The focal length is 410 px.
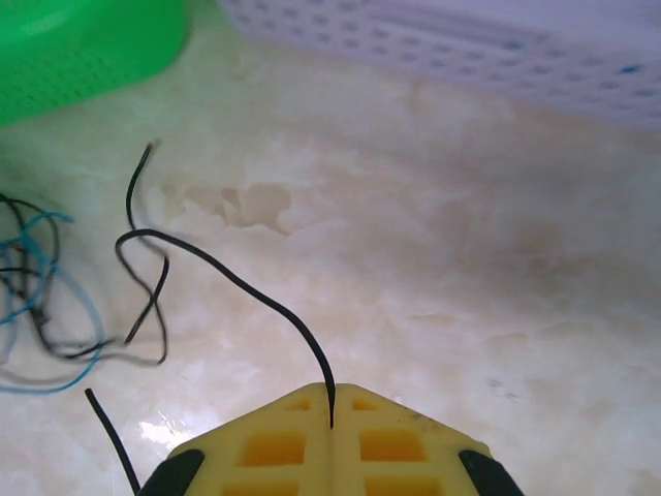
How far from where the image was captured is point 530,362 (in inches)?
8.08

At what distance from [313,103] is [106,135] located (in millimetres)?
123

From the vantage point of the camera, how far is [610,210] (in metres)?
0.21

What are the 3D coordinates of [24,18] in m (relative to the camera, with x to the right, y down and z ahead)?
(-0.105, -0.080, 0.138)

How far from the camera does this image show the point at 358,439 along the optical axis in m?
0.07

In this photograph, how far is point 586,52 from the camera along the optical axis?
0.508 feet

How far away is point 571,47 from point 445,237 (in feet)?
0.32

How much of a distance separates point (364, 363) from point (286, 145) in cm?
12.6

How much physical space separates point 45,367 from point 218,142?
0.16m

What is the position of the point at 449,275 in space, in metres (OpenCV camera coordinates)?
(0.062, 0.012, 0.213)

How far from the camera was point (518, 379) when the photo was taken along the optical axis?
0.672 ft

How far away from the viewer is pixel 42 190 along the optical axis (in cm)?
23.7

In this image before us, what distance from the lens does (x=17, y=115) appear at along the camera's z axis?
22.9 centimetres

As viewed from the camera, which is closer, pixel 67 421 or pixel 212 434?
pixel 212 434

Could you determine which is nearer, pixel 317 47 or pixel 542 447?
pixel 542 447

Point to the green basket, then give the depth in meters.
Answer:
(83, 52), 0.180 meters

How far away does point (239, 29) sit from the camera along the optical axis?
22.5 cm
